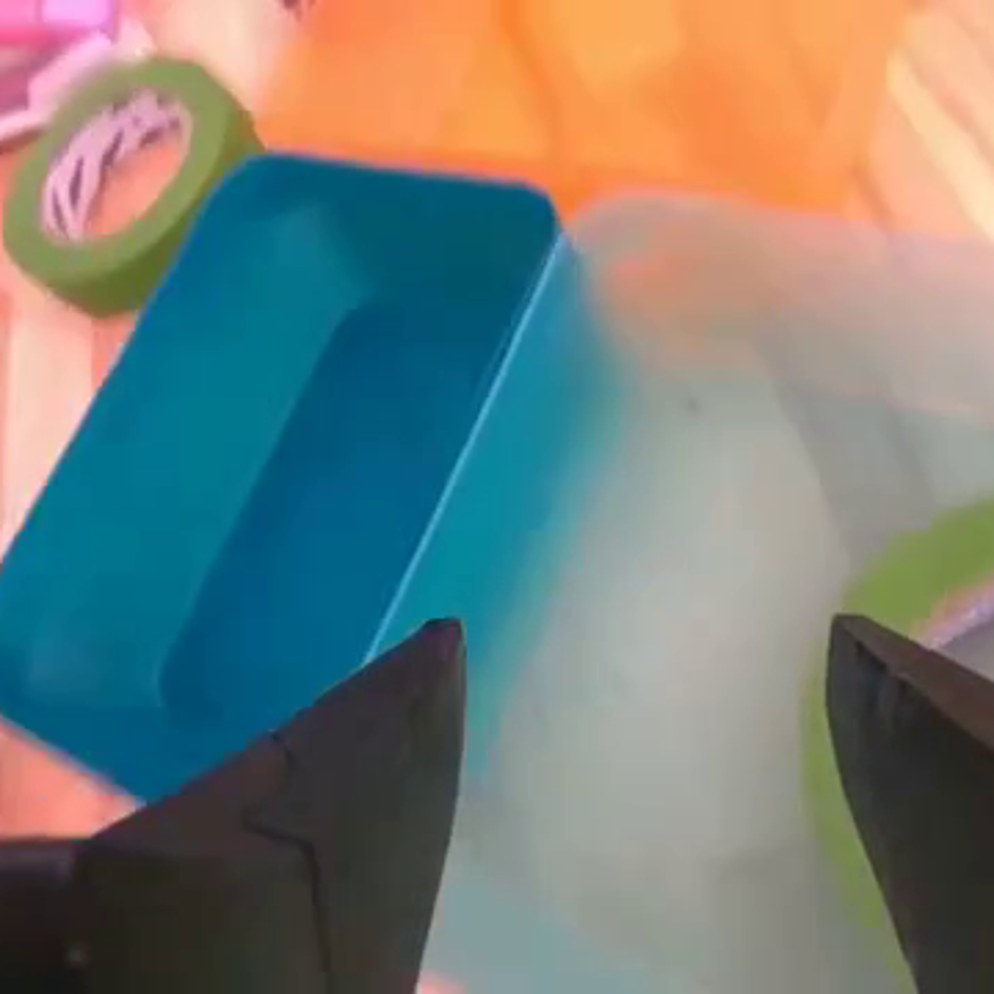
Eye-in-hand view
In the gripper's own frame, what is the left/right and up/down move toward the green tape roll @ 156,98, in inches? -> left: 7.7, up: 3.4
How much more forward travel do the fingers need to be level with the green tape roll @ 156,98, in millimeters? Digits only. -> 337
